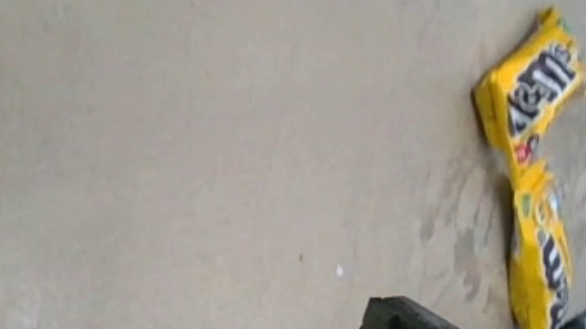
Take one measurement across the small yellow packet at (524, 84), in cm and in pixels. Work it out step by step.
Real size ≈ 4.3 cm
Edge pixels: (500, 63), (556, 113)
Size in pixels = √((556 - 500)² + (113 - 63)²) = 75 px
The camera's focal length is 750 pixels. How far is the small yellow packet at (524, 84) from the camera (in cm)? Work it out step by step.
Distance = focal length · real size / size in pixels = 750 · 4.3 / 75 = 43.0 cm
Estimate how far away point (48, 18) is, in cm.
24.2
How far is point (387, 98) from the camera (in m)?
0.376
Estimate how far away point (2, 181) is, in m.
0.236
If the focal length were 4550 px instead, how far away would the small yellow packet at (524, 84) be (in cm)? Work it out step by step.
Distance = focal length · real size / size in pixels = 4550 · 4.3 / 75 = 260.9 cm
